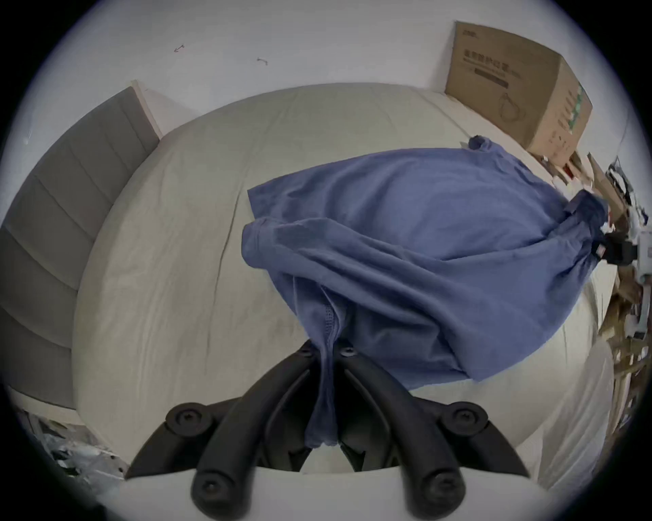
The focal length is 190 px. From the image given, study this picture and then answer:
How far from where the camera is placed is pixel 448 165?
23.9 centimetres

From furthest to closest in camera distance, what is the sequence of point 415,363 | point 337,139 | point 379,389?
point 337,139 → point 415,363 → point 379,389

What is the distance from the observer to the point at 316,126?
0.353m

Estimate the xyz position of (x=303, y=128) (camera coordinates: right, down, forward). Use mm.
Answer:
(-49, -286, 351)

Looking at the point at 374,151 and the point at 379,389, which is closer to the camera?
the point at 379,389

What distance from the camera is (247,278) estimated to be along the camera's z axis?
196 mm

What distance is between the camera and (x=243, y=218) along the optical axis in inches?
9.24

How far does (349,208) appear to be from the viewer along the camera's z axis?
208 millimetres

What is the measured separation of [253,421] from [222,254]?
20.7cm

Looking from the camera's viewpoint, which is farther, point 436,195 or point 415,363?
point 436,195

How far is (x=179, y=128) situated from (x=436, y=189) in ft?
3.448

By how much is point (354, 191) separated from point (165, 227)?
0.308 m

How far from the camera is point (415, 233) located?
0.627ft

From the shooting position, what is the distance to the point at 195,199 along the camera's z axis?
0.888ft

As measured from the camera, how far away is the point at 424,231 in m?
0.191

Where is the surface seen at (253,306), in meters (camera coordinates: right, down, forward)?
(-0.072, 0.045, 0.181)

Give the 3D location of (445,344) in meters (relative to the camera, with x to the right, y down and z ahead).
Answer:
(0.100, 0.070, 0.133)

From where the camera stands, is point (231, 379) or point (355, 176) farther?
point (355, 176)

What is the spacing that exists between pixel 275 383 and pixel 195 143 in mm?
634

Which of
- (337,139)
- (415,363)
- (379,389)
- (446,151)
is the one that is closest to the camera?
(379,389)

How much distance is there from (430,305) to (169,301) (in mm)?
288

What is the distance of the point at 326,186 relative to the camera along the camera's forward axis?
224 mm

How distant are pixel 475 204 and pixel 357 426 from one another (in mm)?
276
